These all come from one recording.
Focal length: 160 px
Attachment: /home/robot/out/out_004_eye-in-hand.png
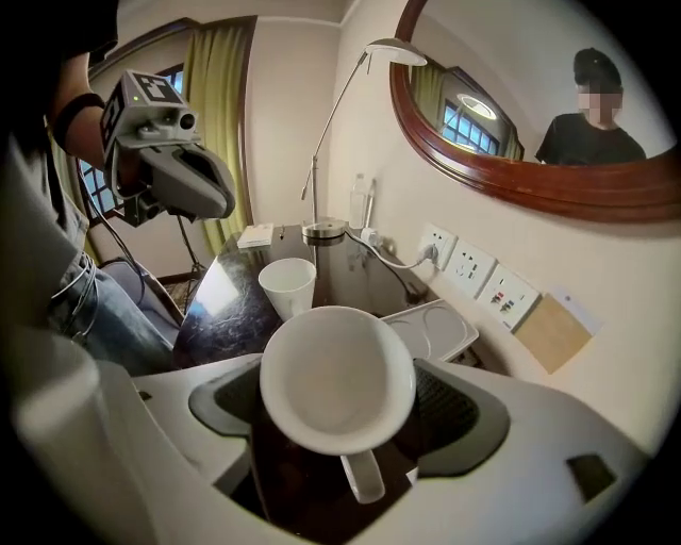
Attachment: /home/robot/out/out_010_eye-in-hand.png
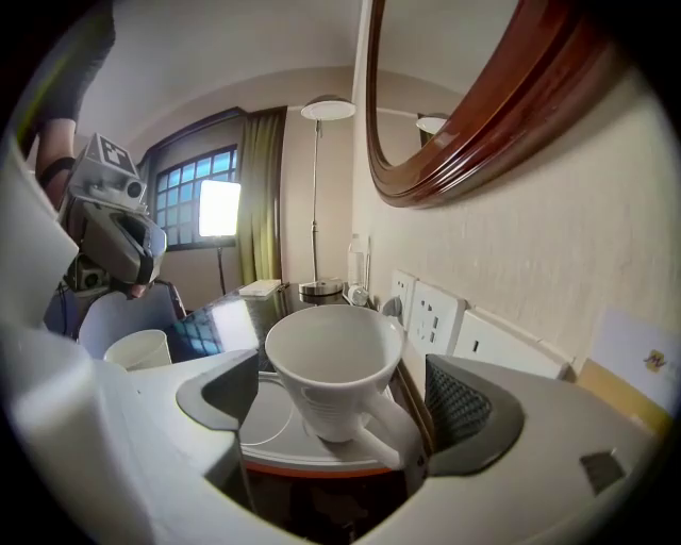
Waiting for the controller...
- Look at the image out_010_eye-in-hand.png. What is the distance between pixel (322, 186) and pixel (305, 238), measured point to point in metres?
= 0.442
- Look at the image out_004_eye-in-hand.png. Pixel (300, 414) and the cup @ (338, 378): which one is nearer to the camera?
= pixel (300, 414)
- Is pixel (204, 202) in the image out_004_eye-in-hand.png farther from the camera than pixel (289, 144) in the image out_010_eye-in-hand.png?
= no
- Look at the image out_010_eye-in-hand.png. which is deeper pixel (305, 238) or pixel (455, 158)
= pixel (305, 238)
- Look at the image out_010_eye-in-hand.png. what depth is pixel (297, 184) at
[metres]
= 1.167
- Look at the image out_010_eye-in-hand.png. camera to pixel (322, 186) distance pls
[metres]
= 1.171
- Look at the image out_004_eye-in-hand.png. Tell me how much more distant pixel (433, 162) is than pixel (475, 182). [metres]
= 0.069
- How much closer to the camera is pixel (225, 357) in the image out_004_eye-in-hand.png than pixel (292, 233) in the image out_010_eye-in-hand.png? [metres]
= 1.042
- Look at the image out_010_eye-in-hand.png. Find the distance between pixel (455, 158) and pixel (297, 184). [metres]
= 1.337
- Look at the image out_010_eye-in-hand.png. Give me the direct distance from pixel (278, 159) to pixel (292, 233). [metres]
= 0.671
